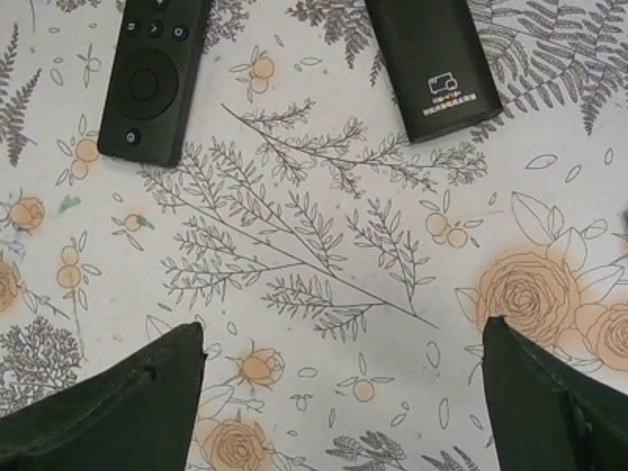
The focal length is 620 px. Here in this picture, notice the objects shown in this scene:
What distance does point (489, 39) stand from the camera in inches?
10.07

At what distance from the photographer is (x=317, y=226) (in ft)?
0.883

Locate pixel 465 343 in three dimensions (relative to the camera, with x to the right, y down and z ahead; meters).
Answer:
(0.063, 0.045, 0.250)

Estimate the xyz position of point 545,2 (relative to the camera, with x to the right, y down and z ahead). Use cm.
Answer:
(9.6, -9.6, 25.1)

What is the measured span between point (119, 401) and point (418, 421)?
0.590 feet

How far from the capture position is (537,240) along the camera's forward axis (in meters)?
0.245

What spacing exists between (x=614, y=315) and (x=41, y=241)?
0.261 metres

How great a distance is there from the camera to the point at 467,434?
0.247 m

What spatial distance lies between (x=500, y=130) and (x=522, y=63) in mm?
29

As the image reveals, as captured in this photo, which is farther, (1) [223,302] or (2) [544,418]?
(1) [223,302]

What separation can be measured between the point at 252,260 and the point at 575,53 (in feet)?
0.528

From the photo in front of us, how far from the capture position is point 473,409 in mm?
247

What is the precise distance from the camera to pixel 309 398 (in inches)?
10.42

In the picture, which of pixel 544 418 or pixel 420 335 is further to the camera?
pixel 420 335

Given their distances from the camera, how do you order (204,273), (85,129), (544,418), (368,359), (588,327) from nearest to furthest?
(544,418)
(588,327)
(368,359)
(204,273)
(85,129)

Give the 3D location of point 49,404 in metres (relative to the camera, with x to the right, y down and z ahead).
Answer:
(-0.040, 0.026, 0.095)

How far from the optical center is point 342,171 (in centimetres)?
26.8

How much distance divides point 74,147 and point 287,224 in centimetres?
11.4

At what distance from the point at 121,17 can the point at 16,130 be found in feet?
0.250

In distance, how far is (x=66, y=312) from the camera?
298 millimetres

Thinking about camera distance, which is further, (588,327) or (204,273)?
(204,273)

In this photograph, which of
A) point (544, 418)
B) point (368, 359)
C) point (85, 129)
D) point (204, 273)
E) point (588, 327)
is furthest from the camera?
point (85, 129)

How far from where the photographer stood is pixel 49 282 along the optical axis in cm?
30.1
